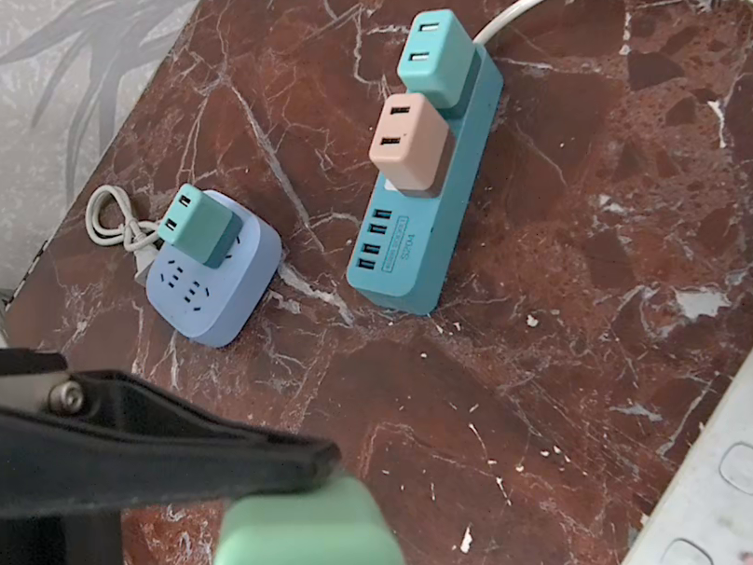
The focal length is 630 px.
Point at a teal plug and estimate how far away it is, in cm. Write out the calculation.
Location: (203, 224)
Opposite edges: (168, 209), (231, 243)
Span in pixels = sqrt((231 - 168)^2 + (243 - 209)^2) = 72 px
Actual span ≈ 5.0 cm
Distance = focal length * actual span / span in pixels = 630 * 5.0 / 72 = 43.8 cm
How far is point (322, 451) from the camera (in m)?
0.106
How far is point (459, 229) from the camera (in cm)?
39.0
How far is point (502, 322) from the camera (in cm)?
35.4
